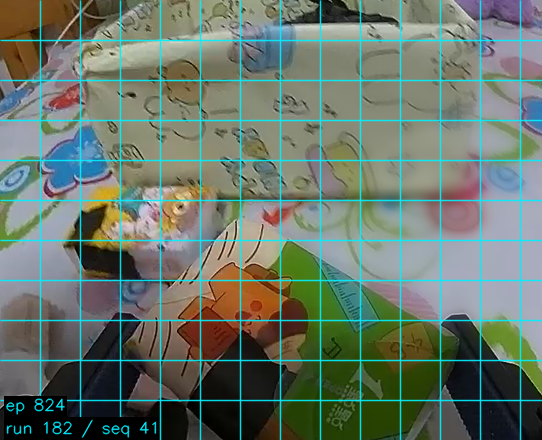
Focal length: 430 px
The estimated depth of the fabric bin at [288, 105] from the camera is 192 millimeters.
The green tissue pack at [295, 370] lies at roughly 96 millimeters from the camera.
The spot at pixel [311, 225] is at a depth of 218 millimeters.
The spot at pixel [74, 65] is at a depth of 183 millimeters.
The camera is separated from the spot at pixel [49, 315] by 197 millimeters.
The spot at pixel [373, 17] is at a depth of 243 millimeters.
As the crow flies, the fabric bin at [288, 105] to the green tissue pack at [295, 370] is 130 millimeters.
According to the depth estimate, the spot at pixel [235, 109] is 197 millimeters from the camera.
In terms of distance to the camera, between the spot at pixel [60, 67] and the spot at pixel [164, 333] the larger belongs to the spot at pixel [60, 67].
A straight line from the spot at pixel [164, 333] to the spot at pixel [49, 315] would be 132 millimeters long.
